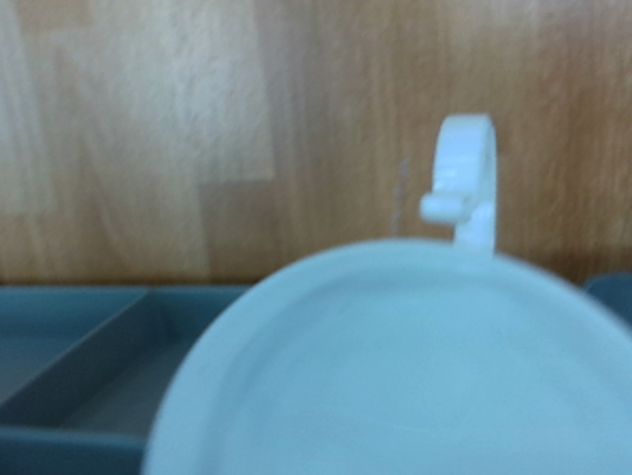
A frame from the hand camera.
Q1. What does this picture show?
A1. A pale, round object with a white curved piece behind it is seen up close in front of a wooden surface and grey trays.

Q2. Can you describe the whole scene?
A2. A blurry, pale round object fills much of the lower part of the view, with a curled white piece sticking up behind it. Grey tray-like containers are partly visible on either side. Behind everything is a brown wooden surface made of joined strips.

Q3. Point (454, 205) or the wooden table near (181, 126): which one is farther away from the camera?
A3. the wooden table near (181, 126)

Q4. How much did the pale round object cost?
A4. The photo can't tell me its price.

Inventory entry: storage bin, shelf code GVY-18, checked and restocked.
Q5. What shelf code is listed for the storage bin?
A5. GVY-18

